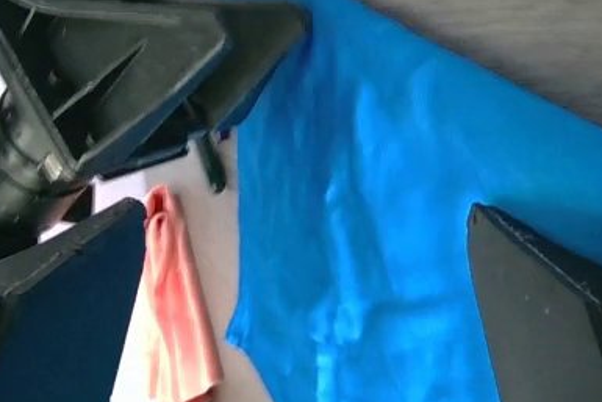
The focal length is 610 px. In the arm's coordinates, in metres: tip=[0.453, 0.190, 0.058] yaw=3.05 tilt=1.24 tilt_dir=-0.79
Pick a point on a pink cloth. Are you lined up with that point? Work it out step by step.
Pink cloth: pixel (182, 366)
Spot straight below the gripper: (443, 197)
Gap right in the picture ≈ -0.323 m
Gap up in the picture ≈ -0.242 m
Picture right, in the arm's axes = (cos(yaw), sin(yaw)) = (cos(3.05), sin(3.05)) = (-0.996, 0.091)
Picture up, in the arm's axes = (-sin(yaw), cos(yaw)) = (-0.091, -0.996)
Move = gap right × picture right + gap up × picture up = -0.323 × (-0.996, 0.091) + (-0.242) × (-0.091, -0.996) = (0.344, 0.212) m
New position = tip + move = (0.453, 0.190) + (0.344, 0.212) = (0.797, 0.402) m
Distance to move = √(0.344² + 0.212²) = 0.404 m
Lined up (within 0.02 m)? 0.404 ≥ 0.02, so no
